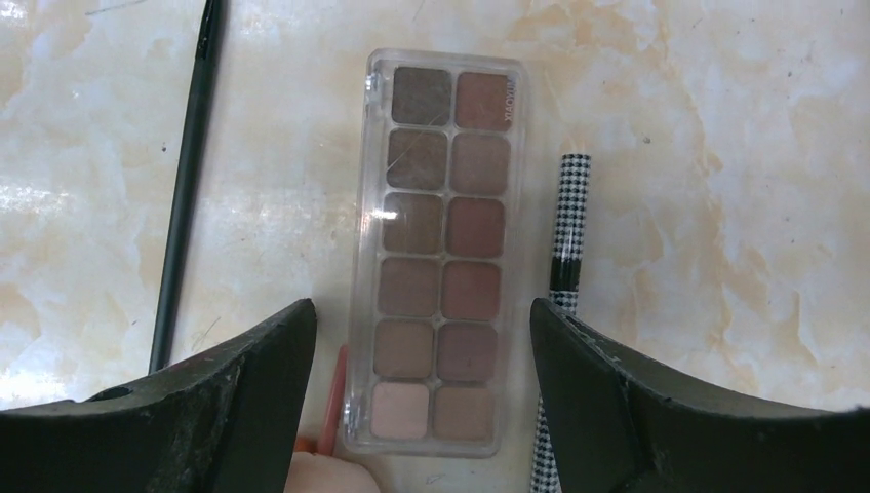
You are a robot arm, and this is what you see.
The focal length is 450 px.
To get to the thin black pencil located at [206, 59], does the houndstooth pencil located at [575, 161] need to travel up or down in the frame? Up
gripper close to the houndstooth pencil located at [575, 161]: should it move right or left to back off? Left
To bring the brown eyeshadow palette to the thin black pencil located at [206, 59], is the motion to the right or to the left in the image? Left
